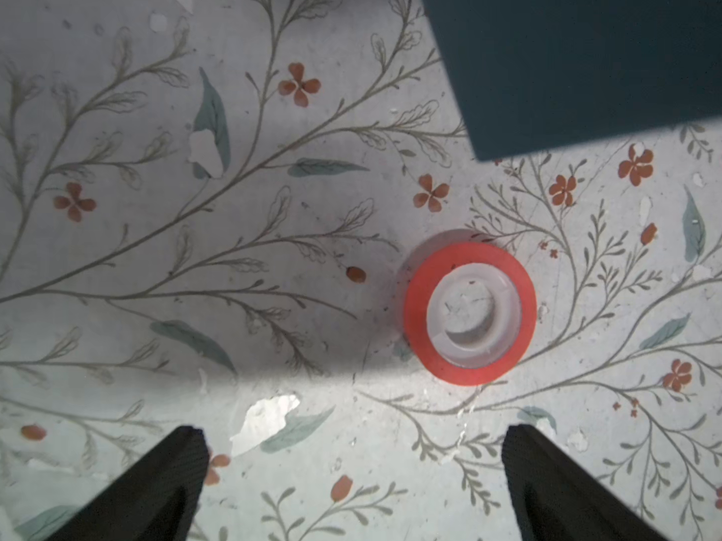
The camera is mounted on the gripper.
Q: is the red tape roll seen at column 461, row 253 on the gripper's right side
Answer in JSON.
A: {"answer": true}
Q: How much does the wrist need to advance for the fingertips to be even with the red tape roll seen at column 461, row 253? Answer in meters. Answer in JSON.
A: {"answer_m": 0.056}
